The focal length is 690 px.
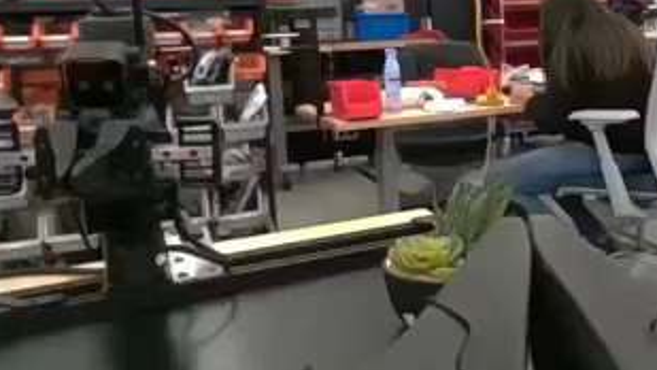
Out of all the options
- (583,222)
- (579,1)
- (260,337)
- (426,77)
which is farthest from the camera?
(426,77)

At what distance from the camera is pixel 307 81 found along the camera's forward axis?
8.796 ft

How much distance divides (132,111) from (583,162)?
6.086ft

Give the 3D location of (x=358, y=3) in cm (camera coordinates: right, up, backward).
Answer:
(19.6, 114.8, -431.0)

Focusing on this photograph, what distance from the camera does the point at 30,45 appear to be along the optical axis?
2.106 m

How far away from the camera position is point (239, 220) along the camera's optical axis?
2.358 meters

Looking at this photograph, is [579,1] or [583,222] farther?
[583,222]

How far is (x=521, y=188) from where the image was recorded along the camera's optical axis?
2.279 metres

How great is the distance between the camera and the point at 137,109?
0.673 m

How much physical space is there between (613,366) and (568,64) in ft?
7.230

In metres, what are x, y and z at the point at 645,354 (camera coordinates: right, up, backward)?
(0.029, -0.016, -0.060)

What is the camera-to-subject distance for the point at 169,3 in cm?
212.7

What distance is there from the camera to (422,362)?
0.203 feet

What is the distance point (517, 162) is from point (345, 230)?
1.595m

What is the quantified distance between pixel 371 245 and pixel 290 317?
0.169 meters

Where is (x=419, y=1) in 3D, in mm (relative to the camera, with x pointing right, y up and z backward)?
(613, 1228, -4492)

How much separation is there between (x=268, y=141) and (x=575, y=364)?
241.5 cm

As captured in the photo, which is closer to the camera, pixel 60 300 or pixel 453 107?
pixel 60 300

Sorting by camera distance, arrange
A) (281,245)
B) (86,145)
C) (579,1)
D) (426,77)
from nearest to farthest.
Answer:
(86,145), (281,245), (579,1), (426,77)

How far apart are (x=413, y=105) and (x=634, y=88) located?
2.575ft

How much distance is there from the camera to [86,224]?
0.711 metres

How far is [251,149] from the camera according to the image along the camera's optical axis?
7.824 feet

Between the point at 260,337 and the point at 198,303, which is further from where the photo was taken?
the point at 198,303
